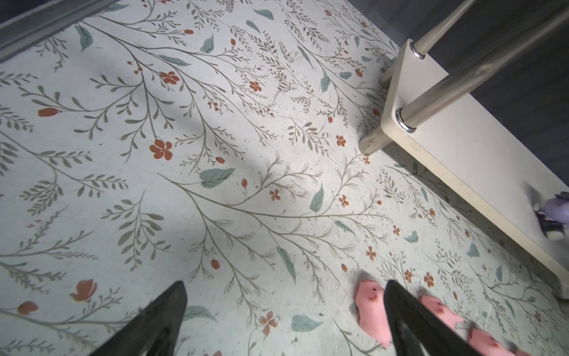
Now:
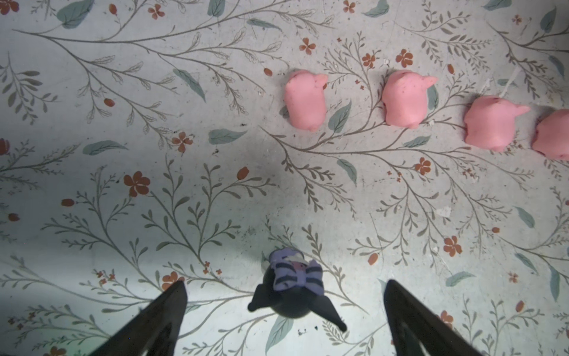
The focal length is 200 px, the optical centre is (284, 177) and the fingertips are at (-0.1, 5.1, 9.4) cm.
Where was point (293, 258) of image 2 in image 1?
out of view
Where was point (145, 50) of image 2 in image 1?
[259, 223]
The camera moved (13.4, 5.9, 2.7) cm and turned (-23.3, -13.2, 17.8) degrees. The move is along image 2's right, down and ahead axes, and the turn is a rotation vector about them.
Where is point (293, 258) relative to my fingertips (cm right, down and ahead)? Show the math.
Same point in image 1: out of view, so can't triangulate
Depth ≈ 15.1 cm
Right of the camera ≈ 0.7 cm
Down from the camera ≈ 5.7 cm
From the fingertips = (right, down, depth) - fingertips = (0.7, 5.7, 15.1) - (-0.1, 5.1, 9.4) = (0.8, 0.6, 5.7) cm
If I closed now, would that point be between the fingertips? no
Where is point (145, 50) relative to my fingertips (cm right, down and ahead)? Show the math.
Same point in image 1: (259, 223)
Lens distortion: small
Without the rotation = (259, 223) rotated by (23.3, 13.2, -17.8) degrees = (308, 140)
Disparity in x = 308 - 145 = 163 px
Pixels from centre = 308 - 284 = 24 px
Depth = (focal length * move right - pixels from centre * move ahead) / disparity = (200 * 13.4 - 24 * 2.7) / 163 = (2680 - 64.8) / 163 = 2615.2 / 163 = 16.0 cm
Right of the camera ≈ -11.1 cm
Down from the camera ≈ -9.5 cm
From the fingertips = (right, down, depth) - fingertips = (-11.1, -9.5, 16.0) - (-0.1, 5.1, 9.4) = (-11.0, -14.6, 6.6) cm
If I closed now, would that point be between the fingertips? no
